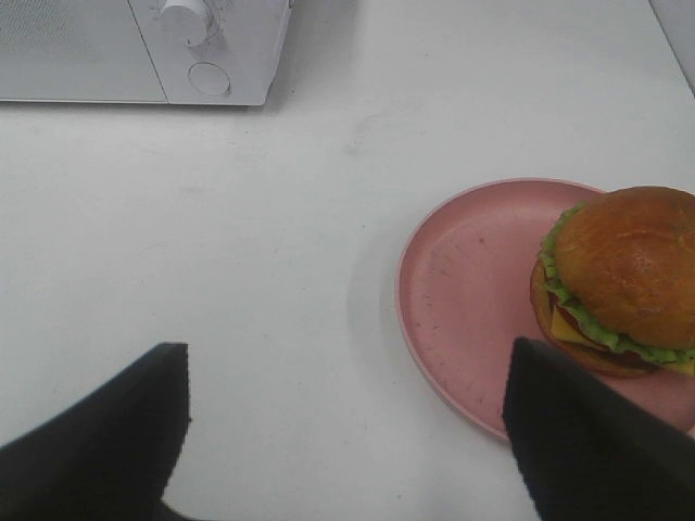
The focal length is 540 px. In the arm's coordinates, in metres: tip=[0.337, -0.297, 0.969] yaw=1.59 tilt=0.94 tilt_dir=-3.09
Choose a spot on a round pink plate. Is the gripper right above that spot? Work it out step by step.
Round pink plate: at (467, 303)
Spot straight below the gripper: (356, 515)
Offset right in the picture ≈ 0.083 m
Offset up in the picture ≈ 0.134 m
Picture right, in the arm's axes = (cos(yaw), sin(yaw)) = (cos(1.59), sin(1.59)) = (-0.019, 1.000)
Picture up, in the arm's axes = (-sin(yaw), cos(yaw)) = (-1.000, -0.019)
Move = offset right × picture right + offset up × picture up = 0.083 × (-0.019, 1.000) + 0.134 × (-1.000, -0.019) = (-0.136, 0.080) m
Target = tip + move = (0.337, -0.297) + (-0.136, 0.080) = (0.201, -0.217) m
Distance to move = √((-0.136)² + 0.080²) = 0.158 m
Lined up (within 0.02 m)? 0.158 ≥ 0.02, so no
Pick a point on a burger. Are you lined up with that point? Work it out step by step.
Burger: at (616, 281)
Spot straight below the gripper: (356, 515)
Offset right in the picture ≈ 0.145 m
Offset up in the picture ≈ 0.103 m
Picture right, in the arm's axes = (cos(yaw), sin(yaw)) = (cos(1.59), sin(1.59)) = (-0.019, 1.000)
Picture up, in the arm's axes = (-sin(yaw), cos(yaw)) = (-1.000, -0.019)
Move = offset right × picture right + offset up × picture up = 0.145 × (-0.019, 1.000) + 0.103 × (-1.000, -0.019) = (-0.106, 0.143) m
Target = tip + move = (0.337, -0.297) + (-0.106, 0.143) = (0.231, -0.154) m
Distance to move = √((-0.106)² + 0.143²) = 0.178 m
Lined up (within 0.02 m)? 0.178 ≥ 0.02, so no
